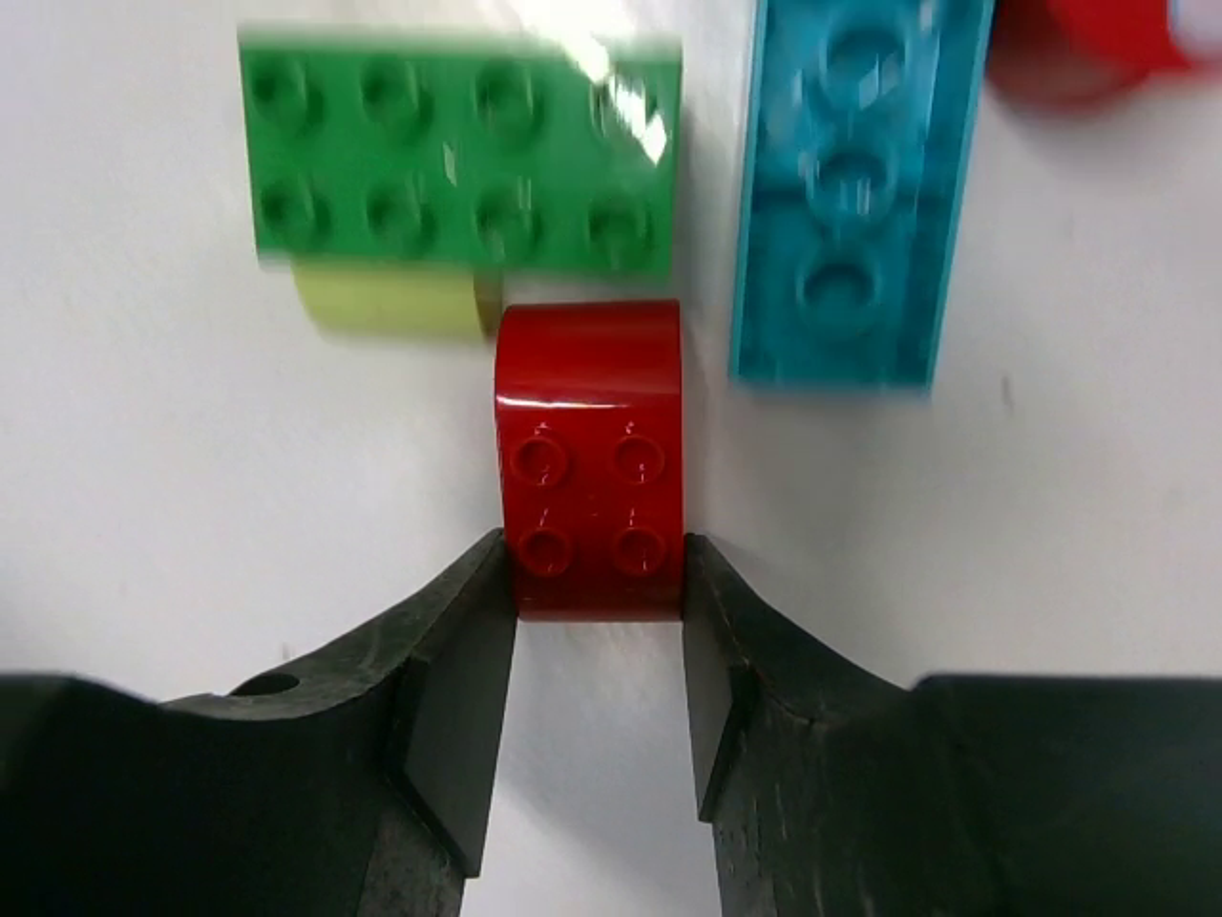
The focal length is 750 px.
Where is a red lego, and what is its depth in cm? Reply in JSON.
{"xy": [587, 371], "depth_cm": 12.2}
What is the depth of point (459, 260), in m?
0.11
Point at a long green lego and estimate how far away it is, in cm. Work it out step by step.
Pixel: (489, 157)
Edges: (249, 147), (677, 162)
Size in pixels = √((677 - 249)² + (162 - 147)²) = 428 px
Actual size ≈ 6.2 cm
Depth = focal length · actual size / size in pixels = 750 · 6.2 / 428 = 10.9 cm
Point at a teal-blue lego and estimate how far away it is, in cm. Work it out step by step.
Pixel: (863, 85)
Edges: (743, 182), (959, 201)
Size in pixels = √((959 - 743)² + (201 - 182)²) = 217 px
Actual size ≈ 3.1 cm
Depth = focal length · actual size / size in pixels = 750 · 3.1 / 217 = 10.7 cm
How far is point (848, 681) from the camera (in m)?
0.08
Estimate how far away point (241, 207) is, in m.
0.14
